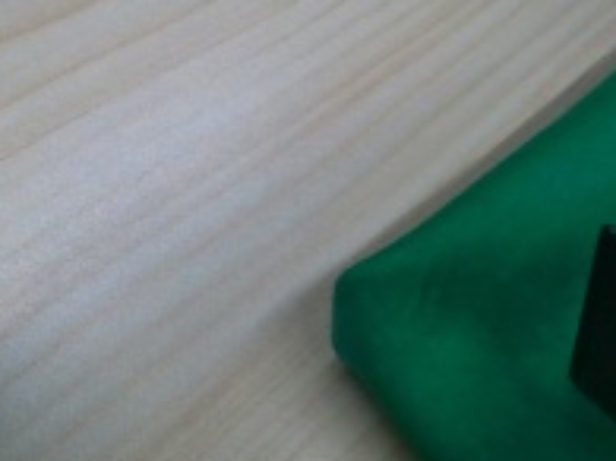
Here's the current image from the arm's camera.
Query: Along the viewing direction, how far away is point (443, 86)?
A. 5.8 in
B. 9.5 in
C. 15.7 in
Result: A.
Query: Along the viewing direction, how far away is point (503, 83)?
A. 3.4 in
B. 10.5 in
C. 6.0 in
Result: C.
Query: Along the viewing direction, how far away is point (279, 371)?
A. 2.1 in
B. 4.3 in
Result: B.
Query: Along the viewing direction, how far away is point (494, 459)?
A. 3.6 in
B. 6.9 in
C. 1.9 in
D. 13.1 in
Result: A.
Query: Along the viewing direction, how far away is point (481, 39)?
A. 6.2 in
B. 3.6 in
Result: A.
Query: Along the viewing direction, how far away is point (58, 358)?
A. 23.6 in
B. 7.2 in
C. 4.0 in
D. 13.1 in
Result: C.
